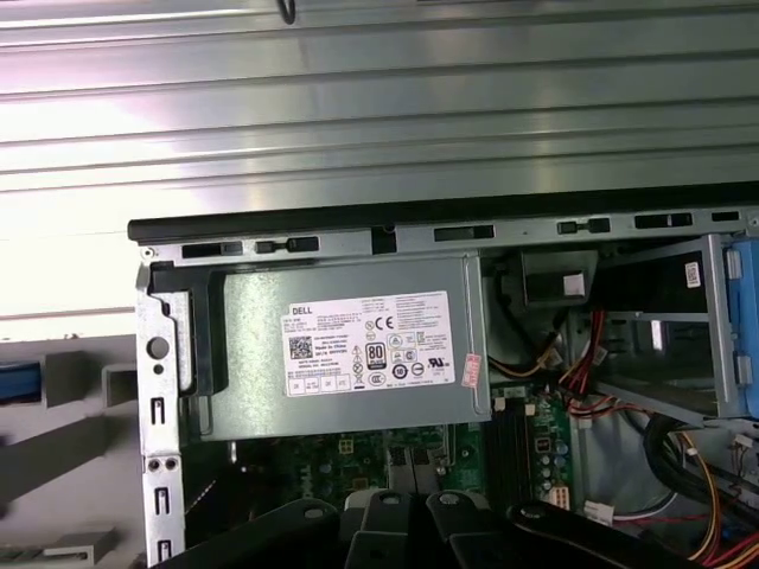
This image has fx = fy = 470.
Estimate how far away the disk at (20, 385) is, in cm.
30.9
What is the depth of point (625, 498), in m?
0.363
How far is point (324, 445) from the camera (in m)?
0.348
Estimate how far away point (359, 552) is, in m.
0.083
